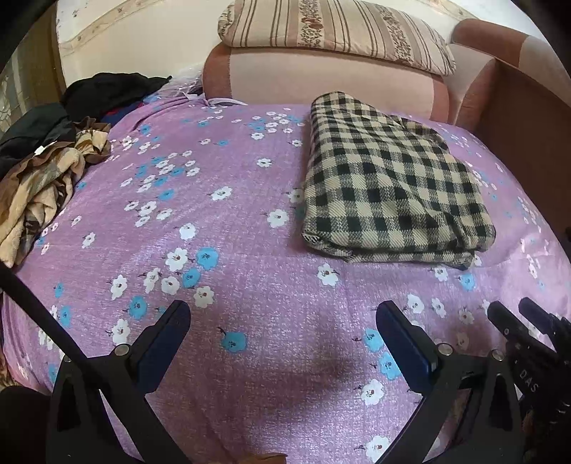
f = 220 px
Question: Give the depth of the checked garment @ <388, 178> relative to the camera. (in metres) Number only.
Answer: 0.19

Question: The purple sheet @ <231, 214> nearer to the lens than the point at <204, 371>? (yes/no)
Answer: no

Question: Please tell me whether the point at <274, 54> or the point at <198, 285> is farther from the camera.
Answer: point at <274, 54>

Question: Estimate the real-world distance between the point at <264, 362> and the pink cushioned headboard @ <321, 82>. (in metres) Number only.
Answer: 0.63

Question: Who is nearer to the camera, the point at <238, 388> or the pink cushioned headboard @ <321, 82>?
Answer: point at <238, 388>

Question: closest to cam between the point at <264, 362> and the point at <292, 262>?
Answer: point at <264, 362>

Question: I'd like the distance from the camera to the point at <465, 292>. (in metres) Number only.
Answer: 0.16

